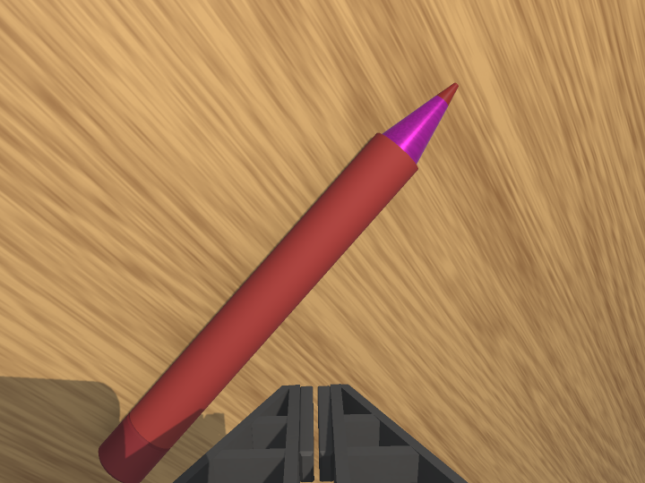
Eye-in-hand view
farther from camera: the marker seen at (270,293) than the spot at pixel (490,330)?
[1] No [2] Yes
[1] No
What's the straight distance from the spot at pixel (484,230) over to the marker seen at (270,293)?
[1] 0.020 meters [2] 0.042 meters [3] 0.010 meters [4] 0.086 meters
[4] 0.086 meters
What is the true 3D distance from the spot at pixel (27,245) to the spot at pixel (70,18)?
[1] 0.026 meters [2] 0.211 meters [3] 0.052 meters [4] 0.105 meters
[3] 0.052 meters
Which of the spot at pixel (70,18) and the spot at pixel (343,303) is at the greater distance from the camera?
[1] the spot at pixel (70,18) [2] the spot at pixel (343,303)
[2] the spot at pixel (343,303)
